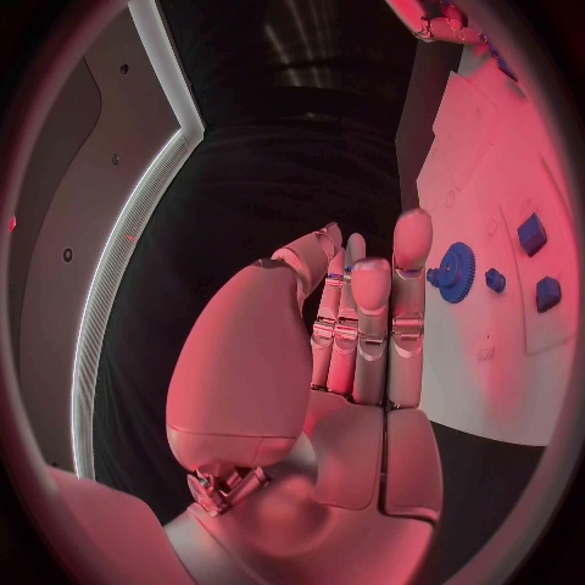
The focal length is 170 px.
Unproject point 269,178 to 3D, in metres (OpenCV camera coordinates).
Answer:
(-0.149, -0.544, 0.887)

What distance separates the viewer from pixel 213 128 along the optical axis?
4.200 feet

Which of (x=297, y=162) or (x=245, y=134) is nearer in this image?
(x=297, y=162)

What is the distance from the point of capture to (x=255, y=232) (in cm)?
77.8

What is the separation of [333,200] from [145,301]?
45.96 inches

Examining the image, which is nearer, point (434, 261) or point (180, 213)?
point (434, 261)

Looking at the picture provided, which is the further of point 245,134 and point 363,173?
point 245,134

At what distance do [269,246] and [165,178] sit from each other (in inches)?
47.69

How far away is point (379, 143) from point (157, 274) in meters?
1.639

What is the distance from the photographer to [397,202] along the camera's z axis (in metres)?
0.748

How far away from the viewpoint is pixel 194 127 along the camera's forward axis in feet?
3.812

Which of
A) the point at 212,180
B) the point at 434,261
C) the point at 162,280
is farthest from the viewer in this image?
the point at 212,180

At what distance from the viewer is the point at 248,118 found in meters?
1.176

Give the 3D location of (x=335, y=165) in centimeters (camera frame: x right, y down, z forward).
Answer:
(24.2, -61.7, 86.7)

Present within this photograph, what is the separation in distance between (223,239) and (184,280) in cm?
27.3

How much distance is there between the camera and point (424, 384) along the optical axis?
0.185 metres

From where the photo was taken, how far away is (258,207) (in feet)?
2.703

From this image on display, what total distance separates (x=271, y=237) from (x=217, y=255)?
283mm

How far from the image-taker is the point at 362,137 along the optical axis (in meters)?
0.948

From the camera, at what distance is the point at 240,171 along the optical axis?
3.120 ft

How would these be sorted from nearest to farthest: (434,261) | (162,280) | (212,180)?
(434,261) → (162,280) → (212,180)

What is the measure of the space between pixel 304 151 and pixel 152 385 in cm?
140.3

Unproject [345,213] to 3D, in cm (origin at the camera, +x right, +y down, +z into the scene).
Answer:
(24.3, -31.0, 75.1)
